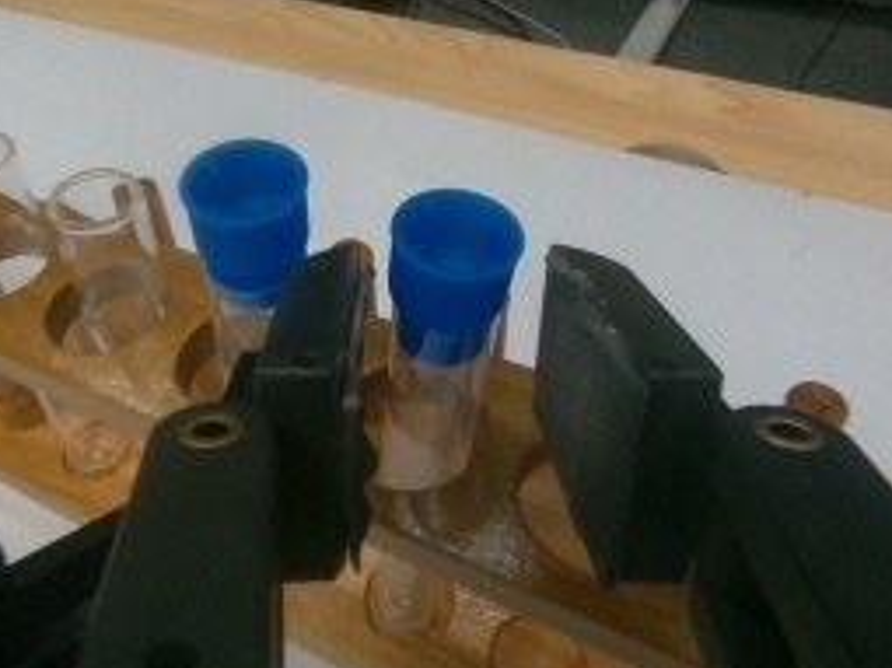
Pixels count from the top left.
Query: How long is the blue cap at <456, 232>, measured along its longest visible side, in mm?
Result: It comes to about 19 millimetres.
